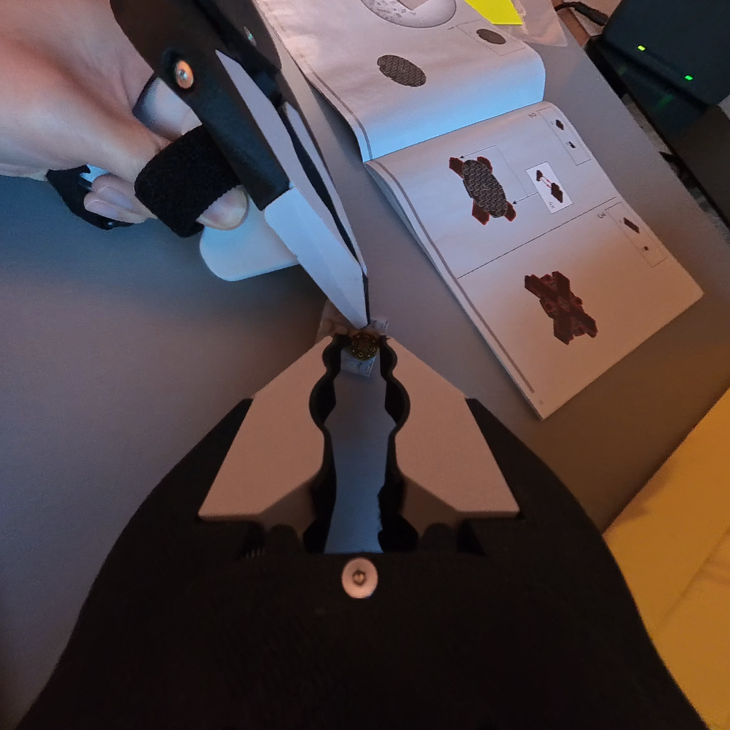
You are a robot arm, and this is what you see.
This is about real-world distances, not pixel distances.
Operator: Distance, the spot at (693, 226) to the spot at (483, 255)?
Robot: roughly 19.4 centimeters
Operator: Checking: how far is the spot at (693, 226) from my camera right now?
Robot: roughly 24.4 centimeters
Operator: Find the depth of the spot at (186, 189).
Robot: roughly 10.7 centimeters
Operator: At what distance from the camera does the spot at (483, 255) appear?
Robot: roughly 20.0 centimeters
Operator: Next: the spot at (336, 286) or the spot at (394, 681), which is closer to the camera?
Robot: the spot at (394, 681)
